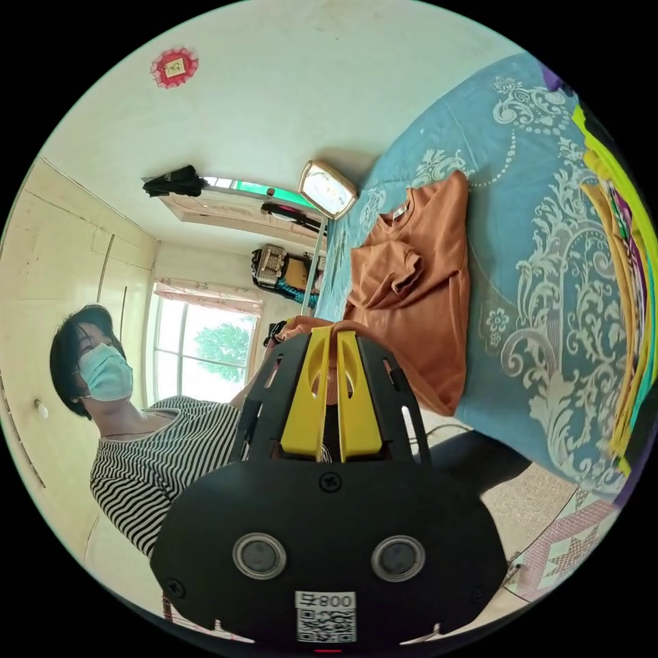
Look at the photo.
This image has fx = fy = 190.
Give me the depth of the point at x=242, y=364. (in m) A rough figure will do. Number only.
3.4
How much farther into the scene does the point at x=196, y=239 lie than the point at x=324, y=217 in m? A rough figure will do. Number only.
1.1
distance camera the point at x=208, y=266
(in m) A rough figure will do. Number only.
2.8
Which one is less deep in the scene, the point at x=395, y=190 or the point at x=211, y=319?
point at x=395, y=190
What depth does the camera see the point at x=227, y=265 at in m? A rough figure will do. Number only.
2.9
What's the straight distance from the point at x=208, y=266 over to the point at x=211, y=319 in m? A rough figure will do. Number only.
1.0
